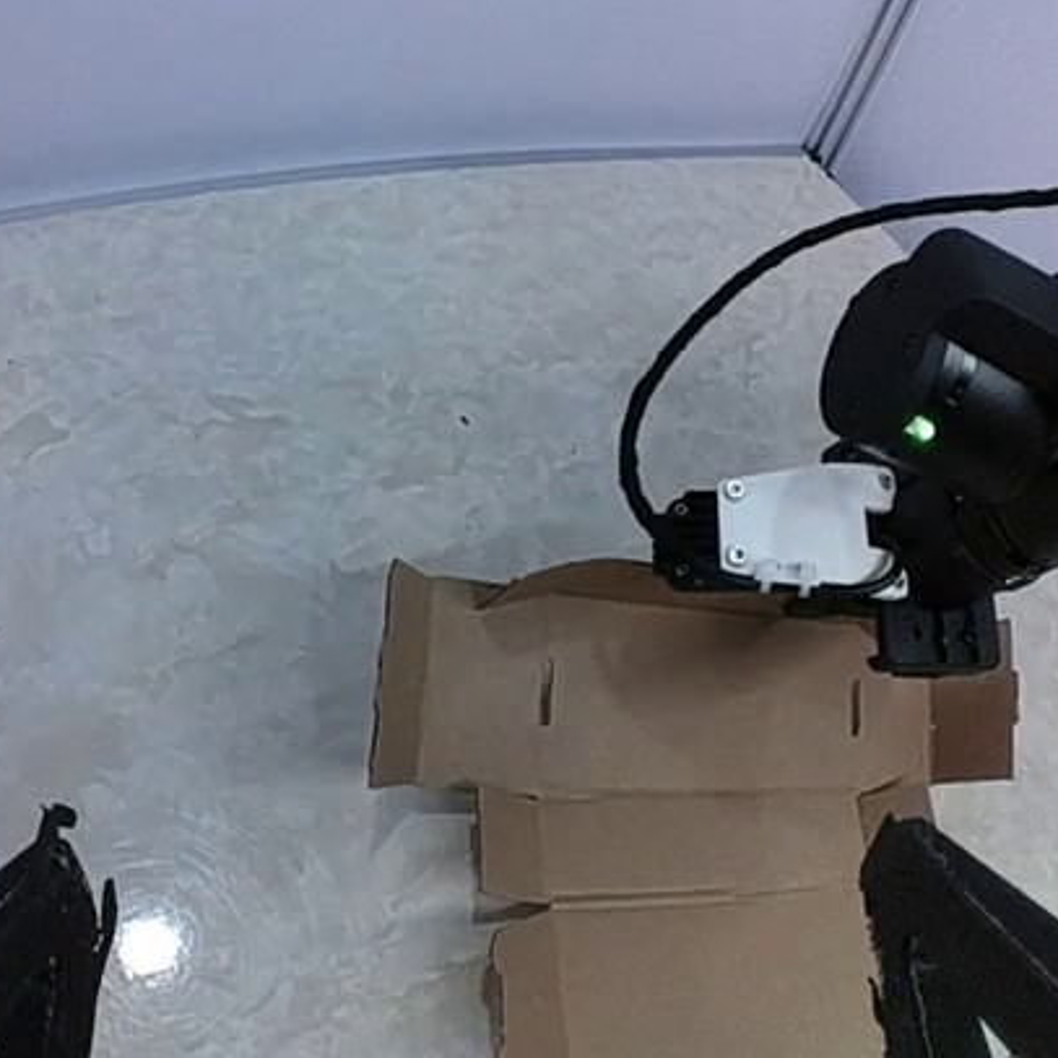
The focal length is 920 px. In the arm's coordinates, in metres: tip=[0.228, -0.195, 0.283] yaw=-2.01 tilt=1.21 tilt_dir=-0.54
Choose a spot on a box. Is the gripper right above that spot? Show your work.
Box: at (682, 760)
Where the gripper would land: (297, 1050)
Gap right in the picture: about 0.163 m
Gap up in the picture: about 0.128 m
Picture right, in the arm's axes = (cos(yaw), sin(yaw)) = (cos(-2.01), sin(-2.01)) = (-0.425, -0.905)
Picture up, in the arm's axes = (-sin(yaw), cos(yaw)) = (0.905, -0.425)
Move = gap right * picture right + gap up * picture up = 0.163 * (-0.425, -0.905) + 0.128 * (0.905, -0.425) = (0.047, -0.202) m
Goal = tip + move = (0.228, -0.195) + (0.047, -0.202) = (0.275, -0.397) m
Length of the move = sqrt(0.047^2 + (-0.202)^2) = 0.207 m
Lined up (within 0.02 m)? 0.207 >= 0.02, so no
